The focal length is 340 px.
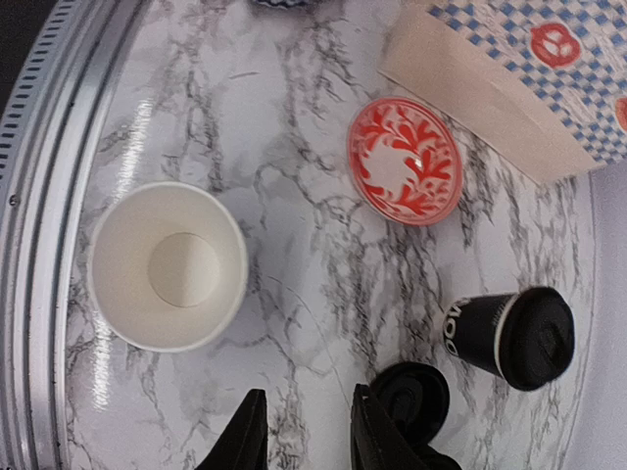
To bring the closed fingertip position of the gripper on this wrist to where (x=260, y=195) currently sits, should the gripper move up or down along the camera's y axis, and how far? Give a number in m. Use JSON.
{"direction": "up", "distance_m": 0.084}

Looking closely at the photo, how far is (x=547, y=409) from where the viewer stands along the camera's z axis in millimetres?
353

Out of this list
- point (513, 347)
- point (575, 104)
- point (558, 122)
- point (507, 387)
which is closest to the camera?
point (513, 347)

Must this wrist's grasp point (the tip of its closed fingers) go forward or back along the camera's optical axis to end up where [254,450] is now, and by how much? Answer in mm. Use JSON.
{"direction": "back", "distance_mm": 22}

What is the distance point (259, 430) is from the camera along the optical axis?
0.079m

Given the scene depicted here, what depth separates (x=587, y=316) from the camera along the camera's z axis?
0.392 metres

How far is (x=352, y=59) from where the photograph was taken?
0.328 m

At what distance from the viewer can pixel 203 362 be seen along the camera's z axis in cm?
25.8

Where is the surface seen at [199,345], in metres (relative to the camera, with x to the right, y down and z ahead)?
(-0.056, 0.060, 0.167)

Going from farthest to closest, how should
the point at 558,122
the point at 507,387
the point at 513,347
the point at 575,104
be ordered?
the point at 507,387 → the point at 558,122 → the point at 575,104 → the point at 513,347

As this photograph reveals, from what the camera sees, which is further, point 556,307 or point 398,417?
point 398,417

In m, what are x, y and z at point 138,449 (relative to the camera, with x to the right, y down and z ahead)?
(-0.148, 0.193, 0.232)

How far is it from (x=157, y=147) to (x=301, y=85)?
0.148 meters

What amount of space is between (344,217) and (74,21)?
363mm

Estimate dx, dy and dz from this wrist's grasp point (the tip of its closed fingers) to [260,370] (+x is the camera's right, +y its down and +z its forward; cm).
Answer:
(-4.0, 6.5, 17.5)

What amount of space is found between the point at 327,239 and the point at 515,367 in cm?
19.2

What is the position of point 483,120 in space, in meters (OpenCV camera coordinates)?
(0.200, -0.126, 0.330)

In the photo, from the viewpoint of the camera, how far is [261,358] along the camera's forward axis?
10.65 inches

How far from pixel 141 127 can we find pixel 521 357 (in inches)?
14.41

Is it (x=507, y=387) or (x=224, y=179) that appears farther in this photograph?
(x=507, y=387)

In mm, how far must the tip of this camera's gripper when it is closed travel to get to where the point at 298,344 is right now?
191

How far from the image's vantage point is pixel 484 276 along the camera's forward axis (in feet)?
1.112

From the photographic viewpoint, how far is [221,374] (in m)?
0.260

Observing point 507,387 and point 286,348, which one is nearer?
point 286,348

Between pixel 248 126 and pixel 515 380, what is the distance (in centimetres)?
31.1

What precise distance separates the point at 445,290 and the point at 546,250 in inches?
7.47

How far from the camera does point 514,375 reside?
0.690 feet
